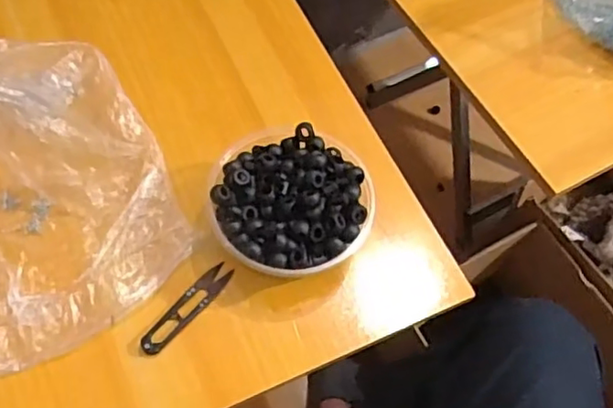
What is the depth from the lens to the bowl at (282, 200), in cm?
54.6
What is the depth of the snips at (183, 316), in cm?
53.7
